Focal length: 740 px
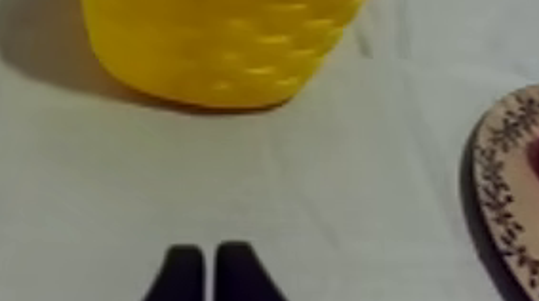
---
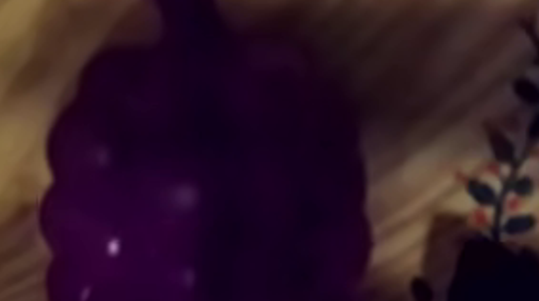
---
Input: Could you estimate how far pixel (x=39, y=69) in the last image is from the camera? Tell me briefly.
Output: Estimated at 7.1 in.
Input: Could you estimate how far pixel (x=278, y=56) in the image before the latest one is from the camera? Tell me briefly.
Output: Approximately 16.8 in.
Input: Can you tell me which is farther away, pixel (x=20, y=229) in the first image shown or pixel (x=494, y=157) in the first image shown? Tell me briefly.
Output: My answer is pixel (x=494, y=157) in the first image shown.
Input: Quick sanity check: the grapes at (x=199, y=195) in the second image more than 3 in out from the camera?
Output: yes
